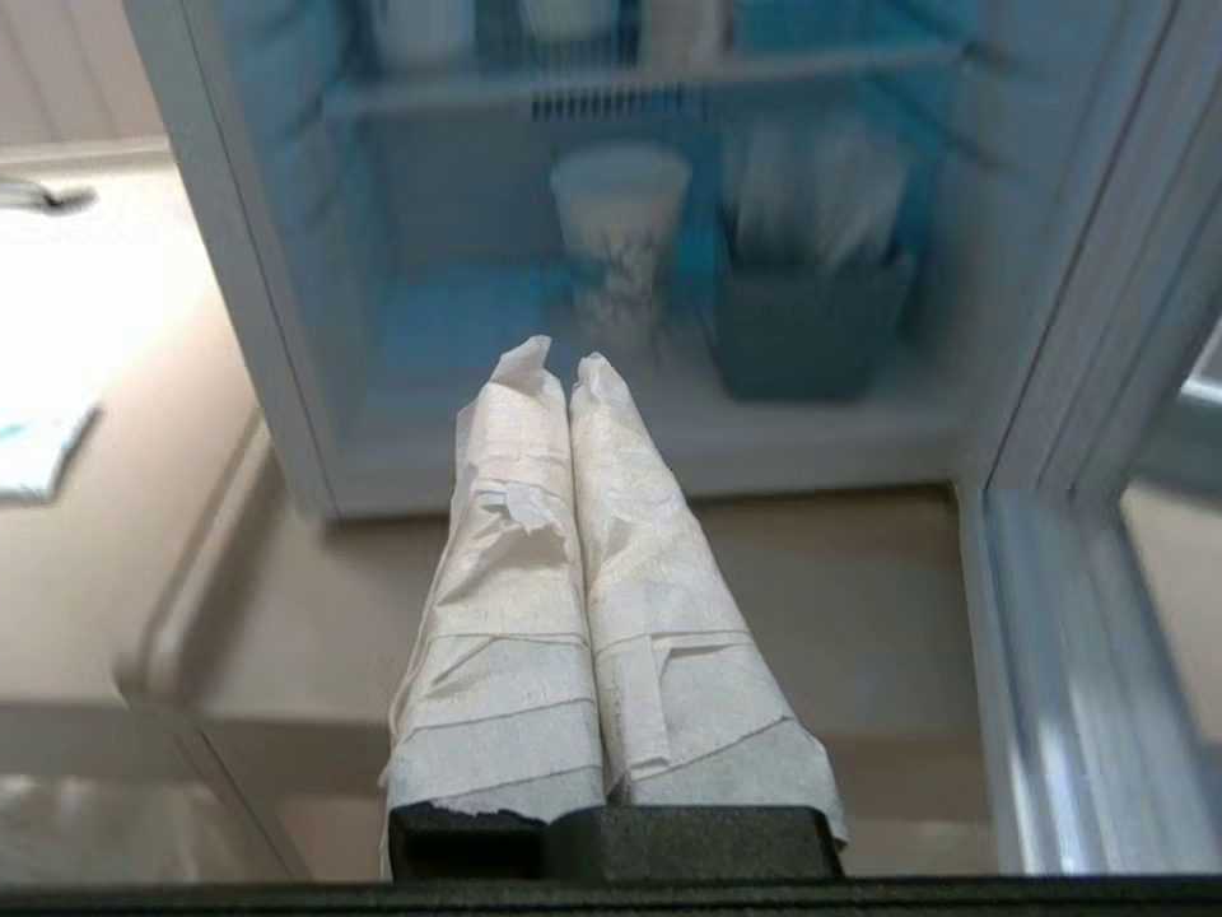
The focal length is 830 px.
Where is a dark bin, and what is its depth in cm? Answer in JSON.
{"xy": [806, 326], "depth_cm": 39.3}
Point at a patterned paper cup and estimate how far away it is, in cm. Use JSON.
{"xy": [616, 227], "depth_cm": 43.7}
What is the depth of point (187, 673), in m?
0.40
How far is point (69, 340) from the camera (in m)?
0.67
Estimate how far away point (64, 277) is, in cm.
76.0
